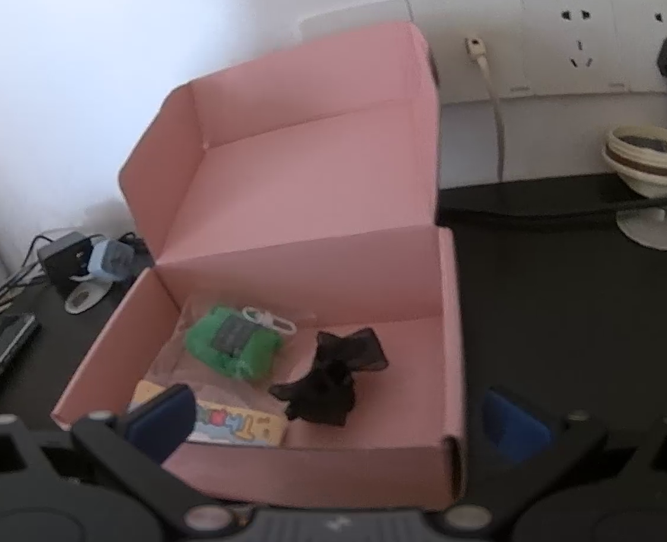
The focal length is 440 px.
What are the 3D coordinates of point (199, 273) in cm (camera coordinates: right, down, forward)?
(-7.9, 0.1, 25.2)

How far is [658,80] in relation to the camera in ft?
0.851

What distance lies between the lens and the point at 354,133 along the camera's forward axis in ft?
0.884

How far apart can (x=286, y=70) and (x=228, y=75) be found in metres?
0.044

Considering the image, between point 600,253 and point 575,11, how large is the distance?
0.186 m

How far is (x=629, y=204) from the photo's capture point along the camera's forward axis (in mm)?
254

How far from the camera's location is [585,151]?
1.024 feet

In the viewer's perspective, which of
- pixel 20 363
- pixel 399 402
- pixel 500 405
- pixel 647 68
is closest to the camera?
pixel 500 405

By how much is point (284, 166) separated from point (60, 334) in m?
0.249

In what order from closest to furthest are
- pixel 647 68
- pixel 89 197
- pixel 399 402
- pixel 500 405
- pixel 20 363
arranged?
pixel 500 405 → pixel 399 402 → pixel 647 68 → pixel 20 363 → pixel 89 197

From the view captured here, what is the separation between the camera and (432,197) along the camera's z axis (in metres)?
0.208

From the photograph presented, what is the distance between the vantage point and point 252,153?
289 millimetres

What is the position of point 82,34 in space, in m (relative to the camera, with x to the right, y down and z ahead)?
(-0.241, -0.230, 0.329)

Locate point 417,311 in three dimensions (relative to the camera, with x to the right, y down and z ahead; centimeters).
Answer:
(4.6, 2.2, 23.4)

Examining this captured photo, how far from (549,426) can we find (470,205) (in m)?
0.255

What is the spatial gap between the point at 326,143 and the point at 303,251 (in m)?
0.082

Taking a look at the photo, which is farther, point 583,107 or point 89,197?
point 89,197

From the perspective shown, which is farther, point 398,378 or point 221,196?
point 221,196

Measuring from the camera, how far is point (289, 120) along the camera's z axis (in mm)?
299

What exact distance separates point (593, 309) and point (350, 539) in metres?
0.210

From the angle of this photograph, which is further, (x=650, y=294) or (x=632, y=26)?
(x=632, y=26)

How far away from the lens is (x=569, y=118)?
30.2 cm

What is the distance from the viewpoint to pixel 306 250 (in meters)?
0.229
